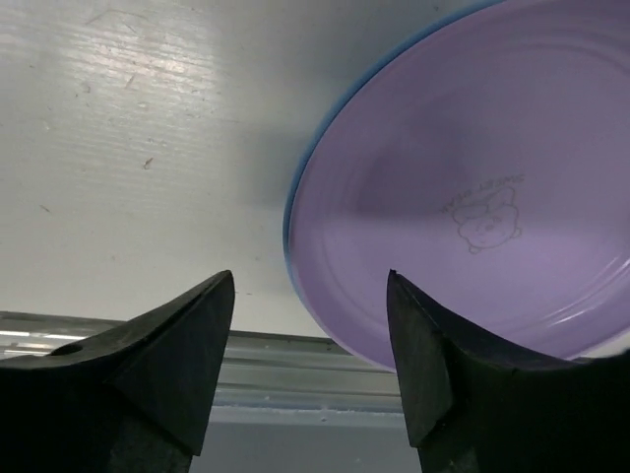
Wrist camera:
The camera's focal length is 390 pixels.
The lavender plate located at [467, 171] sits 93 millimeters from the gripper's fingertips.
